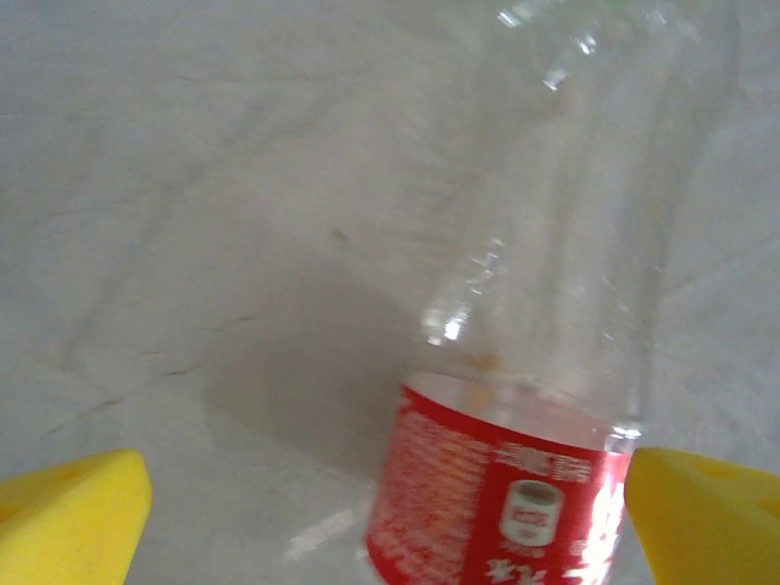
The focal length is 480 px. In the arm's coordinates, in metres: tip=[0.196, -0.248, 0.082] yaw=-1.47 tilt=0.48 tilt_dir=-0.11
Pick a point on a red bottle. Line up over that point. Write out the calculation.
Red bottle: pixel (500, 488)
Spot straight below the gripper: (365, 407)
Error right in the image ~ 0.025 m
Error up in the image ~ -0.005 m
Image right, in the arm's axes = (cos(yaw), sin(yaw)) = (cos(-1.47), sin(-1.47)) = (0.101, -0.995)
Image up, in the arm's axes = (-sin(yaw), cos(yaw)) = (0.995, 0.101)
Move = error right * image right + error up * image up = 0.025 * (0.101, -0.995) + (-0.005) * (0.995, 0.101) = (-0.002, -0.025) m
Target = tip + move = (0.196, -0.248) + (-0.002, -0.025) = (0.194, -0.273) m
Length of the move = sqrt((-0.002)**2 + (-0.025)**2) = 0.025 m
Lined up before the move (within 0.02 m)? 0.025 >= 0.02, so no
